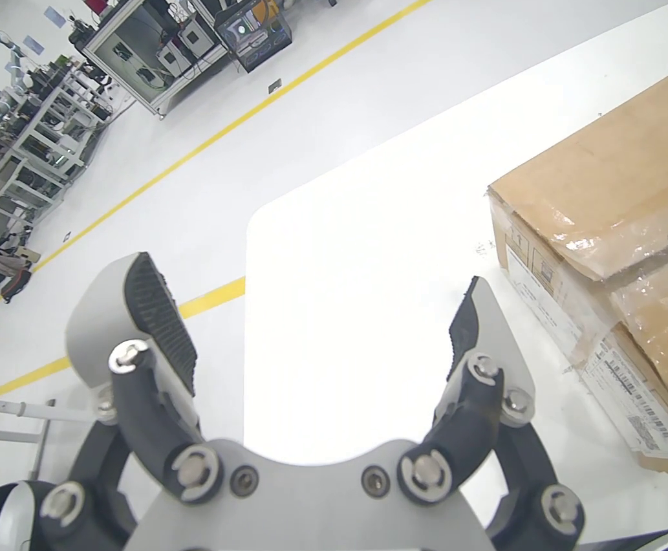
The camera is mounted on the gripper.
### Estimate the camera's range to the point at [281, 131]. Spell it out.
One hundred eighty-seven centimetres

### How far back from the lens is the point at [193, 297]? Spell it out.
One hundred sixty-three centimetres

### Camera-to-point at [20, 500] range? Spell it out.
One hundred thirteen centimetres

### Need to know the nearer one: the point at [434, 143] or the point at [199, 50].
The point at [434, 143]

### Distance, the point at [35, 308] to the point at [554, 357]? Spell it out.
Three hundred eighty centimetres

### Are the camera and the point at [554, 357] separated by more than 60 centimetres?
No

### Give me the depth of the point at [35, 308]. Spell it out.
Two hundred sixty-two centimetres

